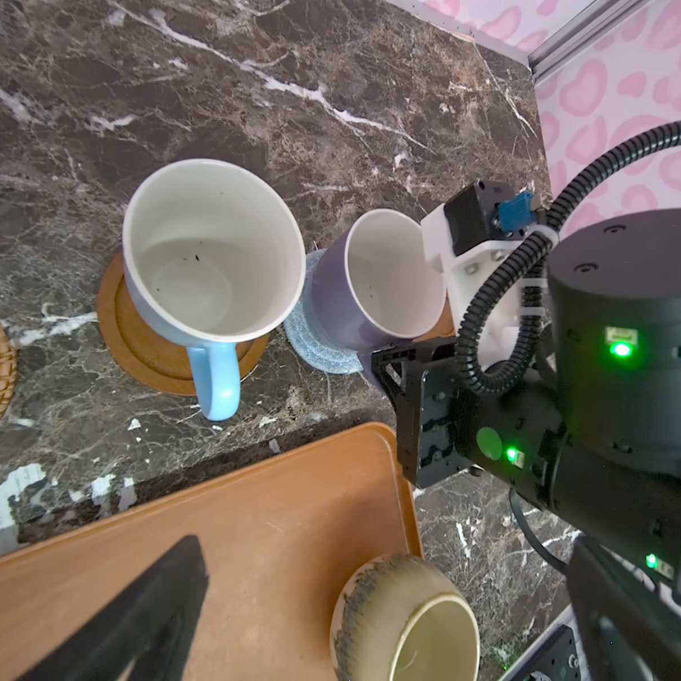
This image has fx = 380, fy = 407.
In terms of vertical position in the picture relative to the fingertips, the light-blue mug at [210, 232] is further up.
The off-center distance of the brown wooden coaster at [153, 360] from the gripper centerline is 5.9 inches left.
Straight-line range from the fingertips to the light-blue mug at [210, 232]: 8.7 inches.
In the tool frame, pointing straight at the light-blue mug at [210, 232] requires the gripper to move up.
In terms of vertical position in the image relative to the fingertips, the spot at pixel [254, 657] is further down.
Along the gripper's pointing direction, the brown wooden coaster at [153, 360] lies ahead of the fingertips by 6.1 inches.
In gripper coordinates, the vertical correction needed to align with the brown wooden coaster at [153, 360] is 1.4 inches down.
